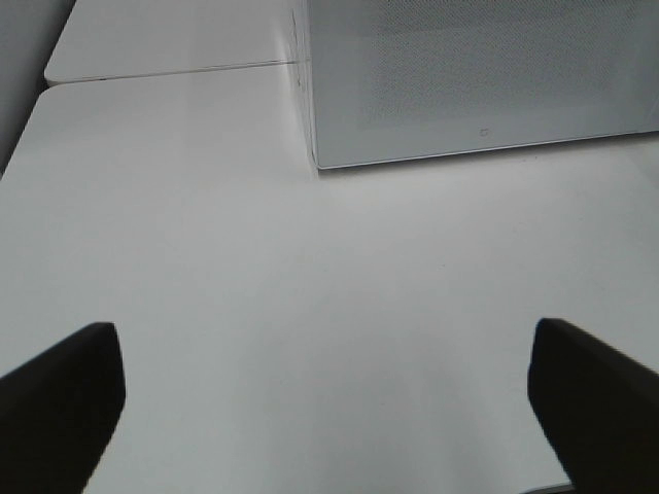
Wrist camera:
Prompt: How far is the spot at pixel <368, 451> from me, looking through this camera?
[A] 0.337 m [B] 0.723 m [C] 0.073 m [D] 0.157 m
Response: [A]

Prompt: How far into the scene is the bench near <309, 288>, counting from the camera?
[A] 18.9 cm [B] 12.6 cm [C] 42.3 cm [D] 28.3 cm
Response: [C]

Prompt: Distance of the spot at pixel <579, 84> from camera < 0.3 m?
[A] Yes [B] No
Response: [B]

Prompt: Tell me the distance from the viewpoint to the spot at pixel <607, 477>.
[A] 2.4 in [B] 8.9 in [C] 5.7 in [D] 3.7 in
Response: [D]

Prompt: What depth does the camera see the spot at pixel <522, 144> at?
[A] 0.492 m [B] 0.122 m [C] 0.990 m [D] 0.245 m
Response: [A]

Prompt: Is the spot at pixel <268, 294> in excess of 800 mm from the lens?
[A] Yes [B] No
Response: [B]

